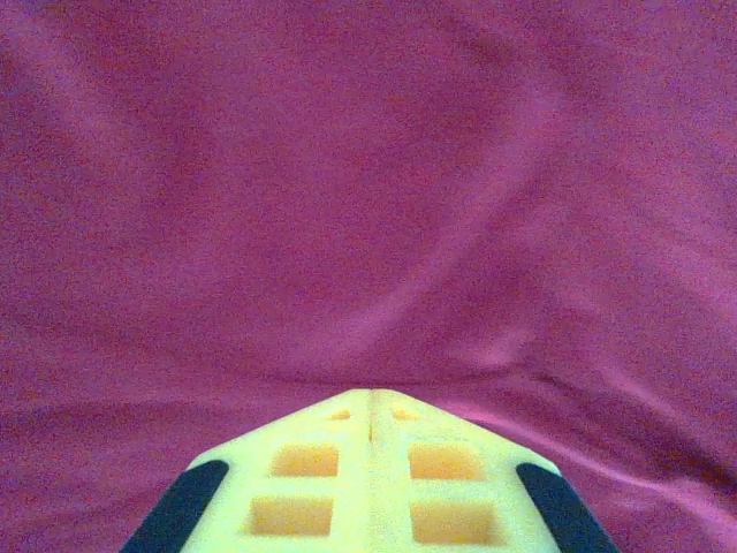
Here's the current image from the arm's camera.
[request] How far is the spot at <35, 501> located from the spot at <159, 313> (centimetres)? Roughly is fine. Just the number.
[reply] 8
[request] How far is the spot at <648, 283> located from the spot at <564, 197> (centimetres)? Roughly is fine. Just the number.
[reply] 6
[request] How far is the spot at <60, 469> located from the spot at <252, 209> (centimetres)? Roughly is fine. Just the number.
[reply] 11
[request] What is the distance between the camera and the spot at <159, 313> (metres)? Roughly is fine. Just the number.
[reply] 0.15
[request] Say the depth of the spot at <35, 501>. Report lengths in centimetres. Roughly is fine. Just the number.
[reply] 15
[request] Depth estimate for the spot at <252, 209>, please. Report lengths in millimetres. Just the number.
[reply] 150
